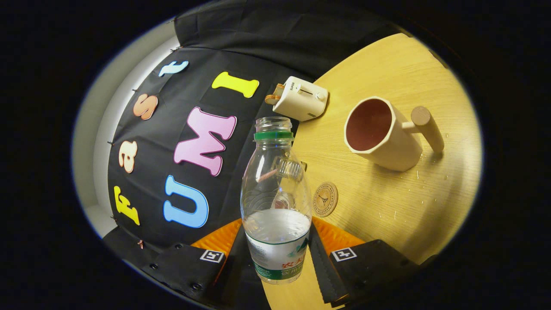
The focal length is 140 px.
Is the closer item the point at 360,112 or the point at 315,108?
the point at 360,112

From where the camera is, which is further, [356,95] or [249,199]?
[356,95]

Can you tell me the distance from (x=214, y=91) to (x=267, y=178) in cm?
84.5

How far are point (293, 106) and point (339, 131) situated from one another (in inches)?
7.31

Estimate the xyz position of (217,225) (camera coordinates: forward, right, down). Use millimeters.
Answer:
(649, -343, 414)

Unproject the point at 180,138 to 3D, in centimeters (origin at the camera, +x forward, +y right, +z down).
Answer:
(62.2, -53.8, -13.8)

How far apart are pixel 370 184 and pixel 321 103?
357 millimetres

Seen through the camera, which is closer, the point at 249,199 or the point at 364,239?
the point at 249,199

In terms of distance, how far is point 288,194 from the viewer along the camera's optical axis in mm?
96

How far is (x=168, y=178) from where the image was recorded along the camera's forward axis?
1.960ft

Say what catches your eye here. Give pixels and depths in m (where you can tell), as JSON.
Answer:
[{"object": "small round wooden coaster", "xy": [325, 199], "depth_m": 0.303}, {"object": "clear plastic bottle", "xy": [276, 202]}, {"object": "cream cup", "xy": [380, 133], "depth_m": 0.161}, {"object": "wooden table", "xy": [387, 198], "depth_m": 0.159}, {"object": "small white toaster", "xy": [300, 98], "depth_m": 0.416}]

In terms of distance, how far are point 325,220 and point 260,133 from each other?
0.267m

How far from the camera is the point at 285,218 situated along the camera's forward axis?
95 mm

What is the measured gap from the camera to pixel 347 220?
216 mm

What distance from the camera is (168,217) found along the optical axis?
57.7 cm

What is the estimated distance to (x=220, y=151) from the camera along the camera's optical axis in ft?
2.207

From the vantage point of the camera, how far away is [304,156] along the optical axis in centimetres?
52.0

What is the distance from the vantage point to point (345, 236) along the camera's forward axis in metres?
0.088
